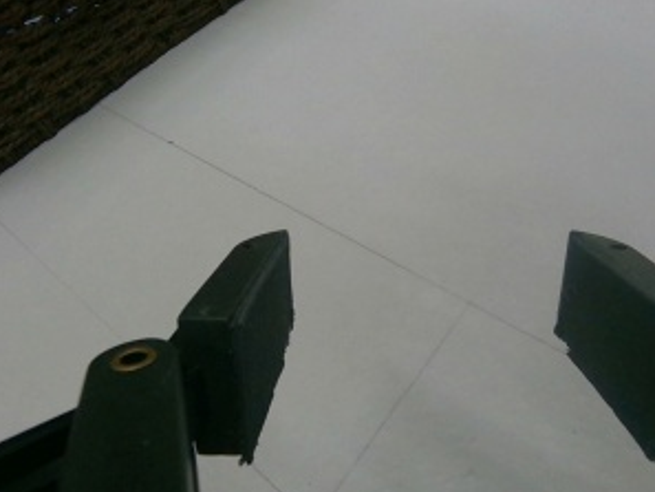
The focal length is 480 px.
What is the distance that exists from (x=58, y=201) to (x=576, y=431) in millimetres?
280

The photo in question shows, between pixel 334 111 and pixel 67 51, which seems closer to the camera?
pixel 334 111

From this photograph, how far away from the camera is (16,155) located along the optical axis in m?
0.32

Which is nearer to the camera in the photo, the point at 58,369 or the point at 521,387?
the point at 521,387

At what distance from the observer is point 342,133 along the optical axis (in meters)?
0.26

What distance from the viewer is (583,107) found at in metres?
0.22

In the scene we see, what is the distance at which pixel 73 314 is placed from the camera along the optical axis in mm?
231

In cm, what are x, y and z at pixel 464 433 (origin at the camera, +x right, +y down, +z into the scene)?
(4.5, 6.1, 15.3)

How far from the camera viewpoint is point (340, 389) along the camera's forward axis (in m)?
0.17

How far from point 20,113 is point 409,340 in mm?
275

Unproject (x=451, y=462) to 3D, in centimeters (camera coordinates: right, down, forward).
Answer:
(4.0, 6.9, 14.9)

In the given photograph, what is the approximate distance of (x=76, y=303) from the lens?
23.5 cm

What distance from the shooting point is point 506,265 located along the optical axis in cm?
18.4

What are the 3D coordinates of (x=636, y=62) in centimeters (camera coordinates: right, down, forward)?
(16.1, -9.6, 23.1)

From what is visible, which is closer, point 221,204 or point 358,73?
point 221,204

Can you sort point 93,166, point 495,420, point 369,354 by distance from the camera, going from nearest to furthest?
1. point 495,420
2. point 369,354
3. point 93,166

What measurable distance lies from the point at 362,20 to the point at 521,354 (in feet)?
0.82

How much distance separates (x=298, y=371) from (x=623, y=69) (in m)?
0.22

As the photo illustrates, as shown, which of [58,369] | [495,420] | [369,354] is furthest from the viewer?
[58,369]

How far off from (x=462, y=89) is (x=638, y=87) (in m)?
0.09

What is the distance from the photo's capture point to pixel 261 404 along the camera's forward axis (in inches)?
3.24

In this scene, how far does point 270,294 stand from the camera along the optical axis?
0.09 meters

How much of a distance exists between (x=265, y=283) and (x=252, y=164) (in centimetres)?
18.5
